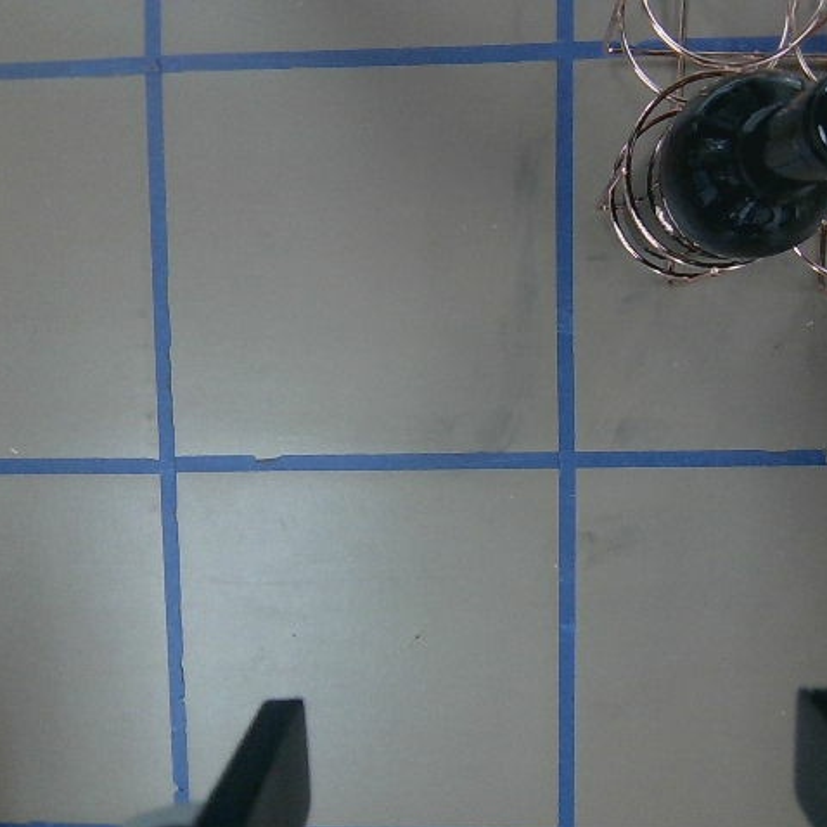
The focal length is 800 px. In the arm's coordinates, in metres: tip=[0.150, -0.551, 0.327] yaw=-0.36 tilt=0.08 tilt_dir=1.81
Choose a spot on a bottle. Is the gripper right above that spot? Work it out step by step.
Bottle: at (756, 156)
Spot straight below the gripper: (534, 499)
Gap right in the picture: about 0.077 m
Gap up in the picture: about 0.142 m
Picture right, in the arm's axes = (cos(yaw), sin(yaw)) = (cos(-0.36), sin(-0.36)) = (0.936, -0.352)
Picture up, in the arm's axes = (-sin(yaw), cos(yaw)) = (0.352, 0.936)
Move = gap right * picture right + gap up * picture up = 0.077 * (0.936, -0.352) + 0.142 * (0.352, 0.936) = (0.122, 0.106) m
Target = tip + move = (0.150, -0.551) + (0.122, 0.106) = (0.272, -0.445) m
Distance to move = sqrt(0.122^2 + 0.106^2) = 0.162 m
Lined up (within 0.02 m)? 0.162 >= 0.02, so no
